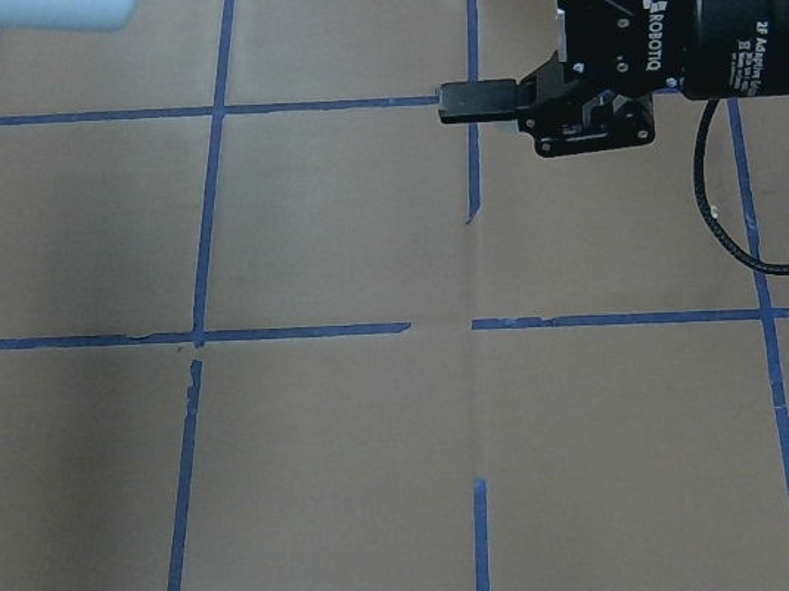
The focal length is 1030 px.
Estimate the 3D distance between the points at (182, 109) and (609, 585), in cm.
59.8
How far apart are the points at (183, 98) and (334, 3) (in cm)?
18.0
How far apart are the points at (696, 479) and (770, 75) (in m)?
0.449
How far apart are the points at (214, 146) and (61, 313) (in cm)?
21.2
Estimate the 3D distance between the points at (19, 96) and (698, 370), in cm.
70.0
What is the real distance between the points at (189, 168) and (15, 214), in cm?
16.5
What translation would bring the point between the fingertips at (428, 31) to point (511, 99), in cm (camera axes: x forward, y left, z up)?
3.1, -3.9, -2.4
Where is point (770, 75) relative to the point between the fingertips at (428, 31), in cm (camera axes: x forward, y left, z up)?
-3.5, -14.5, -2.9
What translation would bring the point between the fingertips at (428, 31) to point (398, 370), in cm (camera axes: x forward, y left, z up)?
40.1, 3.5, -16.6
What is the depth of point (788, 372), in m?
0.851
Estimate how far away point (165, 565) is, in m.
0.811
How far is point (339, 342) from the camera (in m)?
0.880
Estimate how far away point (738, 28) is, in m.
0.420
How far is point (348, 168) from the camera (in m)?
0.955
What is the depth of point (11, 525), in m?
0.831
